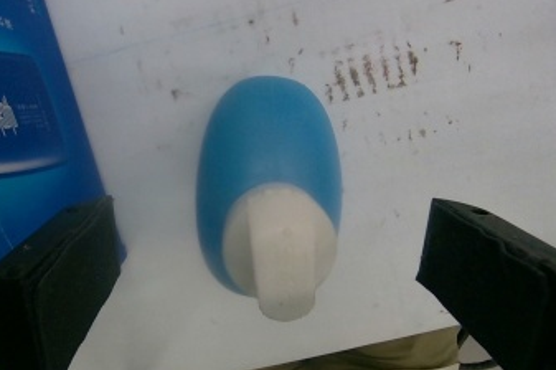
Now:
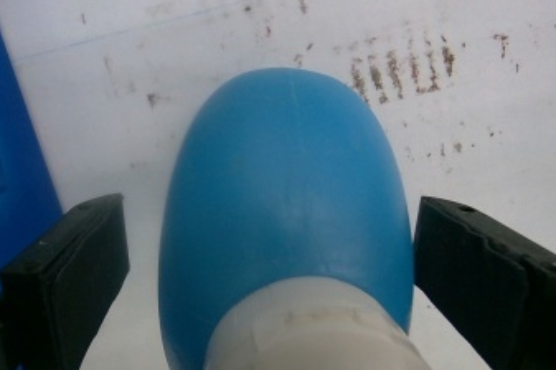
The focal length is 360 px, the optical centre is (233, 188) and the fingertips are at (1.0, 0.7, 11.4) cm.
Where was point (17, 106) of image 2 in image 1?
[71, 100]
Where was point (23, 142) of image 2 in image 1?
[76, 128]
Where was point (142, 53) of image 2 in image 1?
[168, 57]
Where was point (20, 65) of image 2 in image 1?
[72, 67]
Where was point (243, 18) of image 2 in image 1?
[247, 29]
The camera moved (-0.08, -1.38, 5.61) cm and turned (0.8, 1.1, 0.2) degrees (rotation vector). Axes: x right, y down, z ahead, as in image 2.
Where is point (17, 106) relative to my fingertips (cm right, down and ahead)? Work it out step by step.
In image 1: (71, 100)
Lens distortion: small
Corrected for the turn = (71, 100) rotated by (-0.8, -1.1, -0.2) degrees = (63, 105)
Parallax in x = 63 − 17 = 46 px
Pixels from centre = 63 − 233 = -170 px
Depth = (focal length × move right − pixels from centre × move ahead) ÷ parallax = (360 × (-0.08) − (-170) × 5.61) ÷ 46 = (-28.8 − (-953.7)) ÷ 46 = 924.9 ÷ 46 = 20.1 cm
Right of the camera = (x − centre x) × depth ÷ focal length = (17 − 233) × 20.1 ÷ 360 = -12.1 cm
Down from the camera = (y − centre y) × depth ÷ focal length = (106 − 188) × 20.1 ÷ 360 = -4.6 cm
Offset = (right, down, depth) − fingertips = (-12.1, -4.6, 20.1) − (1.0, 0.7, 11.4) = (-13.1, -5.3, 8.7) cm
Between the fingers? no
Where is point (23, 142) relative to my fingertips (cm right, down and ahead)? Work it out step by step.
In image 1: (76, 128)
Lens distortion: small
Corrected for the turn = (76, 128) rotated by (-0.8, -1.1, -0.2) degrees = (68, 133)
Parallax in x = 68 − 23 = 45 px
Pixels from centre = 68 − 233 = -165 px
Depth = (focal length × move right − pixels from centre × move ahead) ÷ parallax = (360 × (-0.08) − (-165) × 5.61) ÷ 45 = (-28.8 − (-925.65)) ÷ 45 = 896.85 ÷ 45 = 19.9 cm
Right of the camera = (x − centre x) × depth ÷ focal length = (23 − 233) × 19.9 ÷ 360 = -11.6 cm
Down from the camera = (y − centre y) × depth ÷ focal length = (142 − 188) × 19.9 ÷ 360 = -2.5 cm
Offset = (right, down, depth) − fingertips = (-11.6, -2.5, 19.9) − (1.0, 0.7, 11.4) = (-12.6, -3.2, 8.5) cm
Between the fingers? no
